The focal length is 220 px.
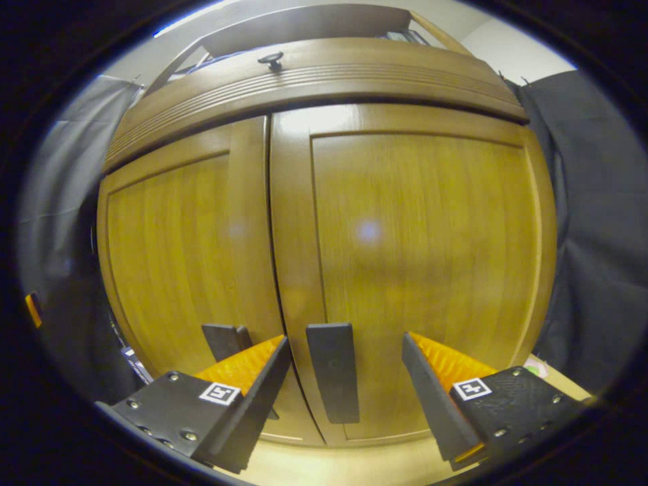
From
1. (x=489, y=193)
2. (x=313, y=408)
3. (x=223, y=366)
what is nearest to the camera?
(x=223, y=366)

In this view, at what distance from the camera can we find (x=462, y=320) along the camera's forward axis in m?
0.147

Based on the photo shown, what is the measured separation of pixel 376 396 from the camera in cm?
16.3

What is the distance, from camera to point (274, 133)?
15.0cm

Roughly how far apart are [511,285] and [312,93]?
261 millimetres

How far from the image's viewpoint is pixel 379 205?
0.148m

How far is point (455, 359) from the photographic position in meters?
0.091

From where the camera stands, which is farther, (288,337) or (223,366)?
(288,337)

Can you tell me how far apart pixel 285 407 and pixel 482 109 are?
0.407 m

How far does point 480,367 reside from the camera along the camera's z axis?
75 mm

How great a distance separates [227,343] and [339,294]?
9.8cm

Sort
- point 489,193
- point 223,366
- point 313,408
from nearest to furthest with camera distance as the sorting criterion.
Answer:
point 223,366 < point 489,193 < point 313,408

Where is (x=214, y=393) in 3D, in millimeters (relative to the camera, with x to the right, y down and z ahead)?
(-50, 73, 64)

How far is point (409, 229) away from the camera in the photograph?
14.7 centimetres

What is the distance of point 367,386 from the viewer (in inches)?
6.38

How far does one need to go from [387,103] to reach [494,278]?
0.641 ft

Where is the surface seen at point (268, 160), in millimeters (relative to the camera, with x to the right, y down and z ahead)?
(-44, -73, 156)

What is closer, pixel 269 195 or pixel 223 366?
pixel 223 366

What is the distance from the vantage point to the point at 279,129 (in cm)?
14.9

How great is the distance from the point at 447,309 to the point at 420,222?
3.33 inches

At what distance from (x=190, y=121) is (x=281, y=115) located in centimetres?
9.6

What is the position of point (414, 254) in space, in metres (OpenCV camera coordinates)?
(0.066, 0.009, 0.148)
